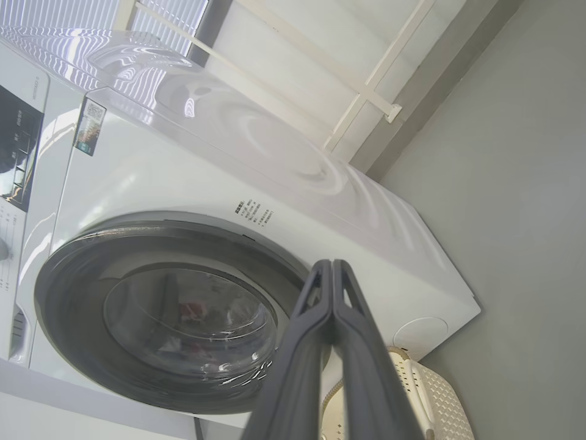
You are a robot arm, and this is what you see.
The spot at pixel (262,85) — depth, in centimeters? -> 111.4 cm
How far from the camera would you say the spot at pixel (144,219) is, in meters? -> 0.405 m
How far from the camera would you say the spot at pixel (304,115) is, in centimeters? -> 115.9 cm
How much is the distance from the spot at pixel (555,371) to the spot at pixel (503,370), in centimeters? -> 7.8 cm
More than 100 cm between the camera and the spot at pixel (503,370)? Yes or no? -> No
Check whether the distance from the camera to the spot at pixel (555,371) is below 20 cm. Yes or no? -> No
